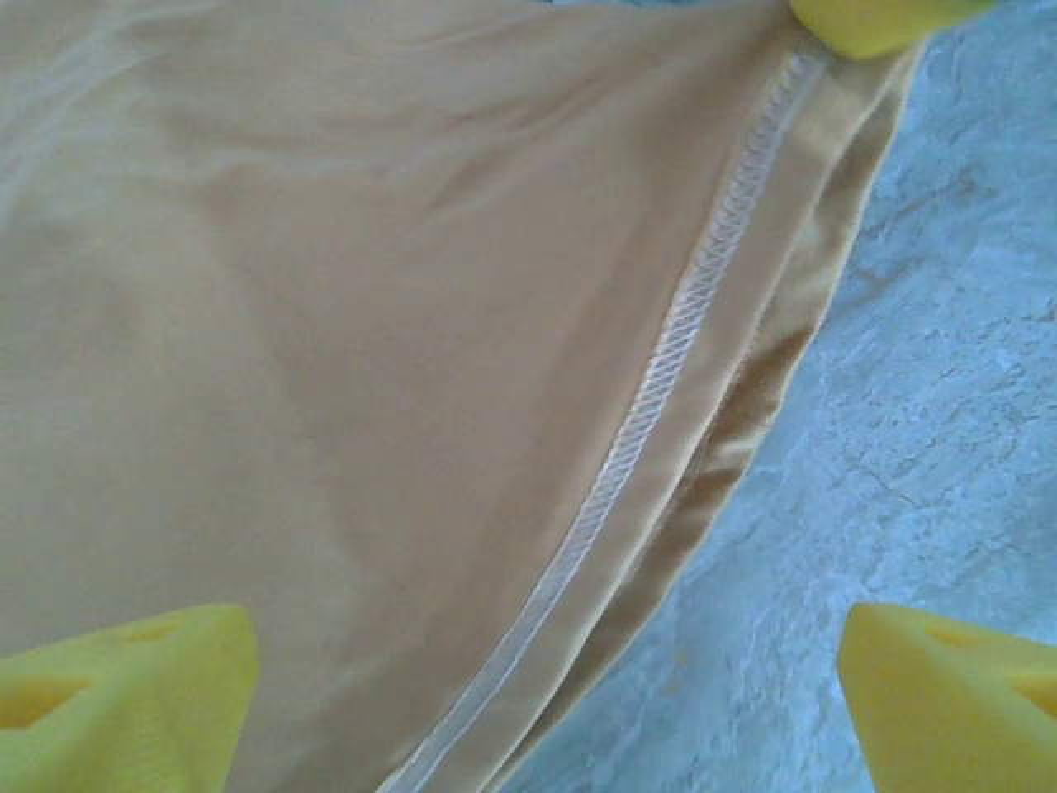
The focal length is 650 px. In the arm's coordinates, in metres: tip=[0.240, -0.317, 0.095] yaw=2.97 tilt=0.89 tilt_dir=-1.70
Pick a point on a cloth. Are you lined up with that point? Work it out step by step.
Cloth: pixel (413, 309)
Going straight down, the gripper lands at: (562, 665)
Offset right in the picture ≈ -0.045 m
Offset up in the picture ≈ 0.104 m
Picture right, in the arm's axes = (cos(yaw), sin(yaw)) = (cos(2.97), sin(2.97)) = (-0.985, 0.171)
Picture up, in the arm's axes = (-sin(yaw), cos(yaw)) = (-0.171, -0.985)
Move = offset right · picture right + offset up · picture up = -0.045 · (-0.985, 0.171) + 0.104 · (-0.171, -0.985) = (0.027, -0.110) m
Goal = tip + move = (0.240, -0.317) + (0.027, -0.110) = (0.267, -0.427) m
Distance to move = √(0.027² + (-0.110)²) = 0.113 m
Lined up (within 0.02 m)? 0.113 ≥ 0.02, so no
